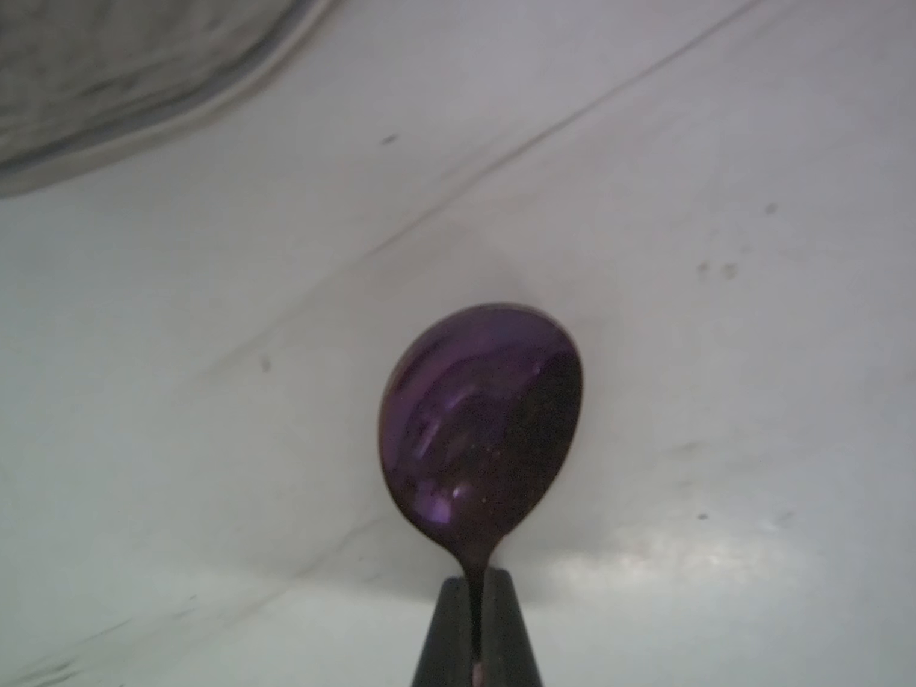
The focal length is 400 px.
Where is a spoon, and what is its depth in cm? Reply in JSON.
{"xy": [482, 392], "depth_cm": 8.1}
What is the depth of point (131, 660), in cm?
10.9
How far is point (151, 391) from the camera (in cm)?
9.1
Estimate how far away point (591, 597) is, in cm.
9.3
